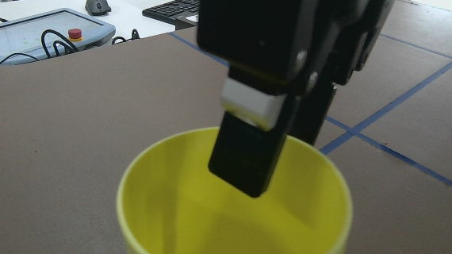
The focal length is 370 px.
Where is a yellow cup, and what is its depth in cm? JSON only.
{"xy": [185, 221], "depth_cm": 15.2}
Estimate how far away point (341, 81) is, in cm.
18.0
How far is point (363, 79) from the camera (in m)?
0.61
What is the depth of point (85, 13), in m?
1.10
